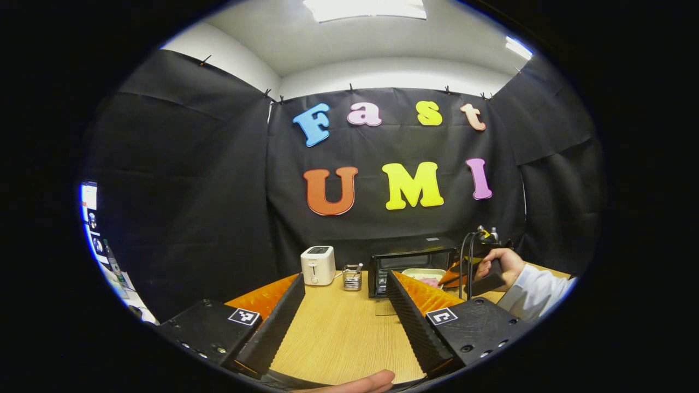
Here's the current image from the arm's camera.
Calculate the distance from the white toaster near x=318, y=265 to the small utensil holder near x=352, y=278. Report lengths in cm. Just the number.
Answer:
14.3
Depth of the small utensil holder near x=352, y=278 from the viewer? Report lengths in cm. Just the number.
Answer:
60.2
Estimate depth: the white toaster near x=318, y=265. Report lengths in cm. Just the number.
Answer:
62.1
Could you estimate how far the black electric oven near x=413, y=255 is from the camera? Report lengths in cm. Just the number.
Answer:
47.3
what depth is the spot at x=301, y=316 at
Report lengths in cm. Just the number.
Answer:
39.3
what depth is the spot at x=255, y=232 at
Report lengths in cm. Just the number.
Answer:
83.2
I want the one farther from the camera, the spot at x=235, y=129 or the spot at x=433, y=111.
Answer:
spot at x=433, y=111
